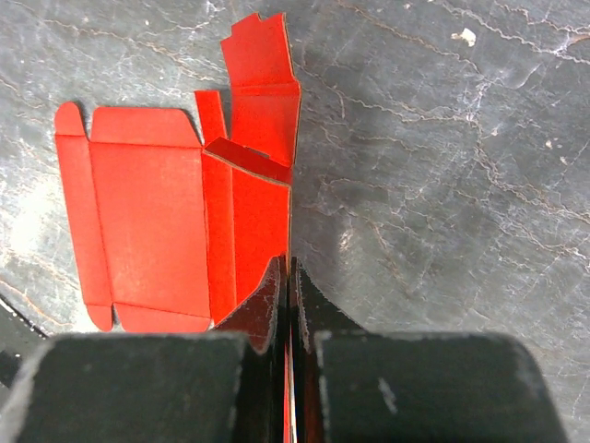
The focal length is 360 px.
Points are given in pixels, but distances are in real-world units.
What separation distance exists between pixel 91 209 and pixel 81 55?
96mm

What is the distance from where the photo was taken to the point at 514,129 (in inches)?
6.79

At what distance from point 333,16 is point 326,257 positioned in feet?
0.420

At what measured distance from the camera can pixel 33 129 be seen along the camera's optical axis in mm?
236

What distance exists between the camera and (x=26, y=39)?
0.218 metres

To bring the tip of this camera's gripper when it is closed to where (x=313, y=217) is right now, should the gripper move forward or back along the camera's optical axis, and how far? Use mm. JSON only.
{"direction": "forward", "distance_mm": 60}

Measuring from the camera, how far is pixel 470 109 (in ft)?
0.572

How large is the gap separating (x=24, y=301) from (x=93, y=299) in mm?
70

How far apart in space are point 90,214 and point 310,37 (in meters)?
0.183

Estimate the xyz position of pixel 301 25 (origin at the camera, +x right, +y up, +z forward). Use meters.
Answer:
(0.004, 0.099, 0.180)

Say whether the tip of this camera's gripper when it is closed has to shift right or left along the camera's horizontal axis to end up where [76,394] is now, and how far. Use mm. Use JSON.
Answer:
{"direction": "left", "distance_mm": 16}

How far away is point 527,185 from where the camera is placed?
0.179m

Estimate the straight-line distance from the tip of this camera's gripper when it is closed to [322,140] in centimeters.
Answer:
8.0

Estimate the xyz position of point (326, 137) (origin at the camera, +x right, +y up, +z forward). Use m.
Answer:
(0.018, 0.045, 0.194)

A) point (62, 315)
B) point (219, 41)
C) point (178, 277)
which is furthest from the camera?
point (62, 315)

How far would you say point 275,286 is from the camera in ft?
0.356

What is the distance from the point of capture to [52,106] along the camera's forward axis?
22.8cm

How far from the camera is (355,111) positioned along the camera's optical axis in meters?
0.187

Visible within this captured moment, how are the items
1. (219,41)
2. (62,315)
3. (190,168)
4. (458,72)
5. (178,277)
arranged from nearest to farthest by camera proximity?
1. (458,72)
2. (219,41)
3. (190,168)
4. (178,277)
5. (62,315)

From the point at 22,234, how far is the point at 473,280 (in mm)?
311

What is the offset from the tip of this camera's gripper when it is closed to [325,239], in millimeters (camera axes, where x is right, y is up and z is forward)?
(21, 8, 63)

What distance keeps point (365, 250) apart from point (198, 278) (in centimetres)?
11.1

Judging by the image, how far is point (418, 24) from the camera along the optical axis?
0.169 metres

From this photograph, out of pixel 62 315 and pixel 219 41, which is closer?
pixel 219 41

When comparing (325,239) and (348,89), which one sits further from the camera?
(325,239)

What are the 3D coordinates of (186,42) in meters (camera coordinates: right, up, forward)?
(-0.059, 0.098, 0.196)

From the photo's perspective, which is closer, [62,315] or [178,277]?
[178,277]
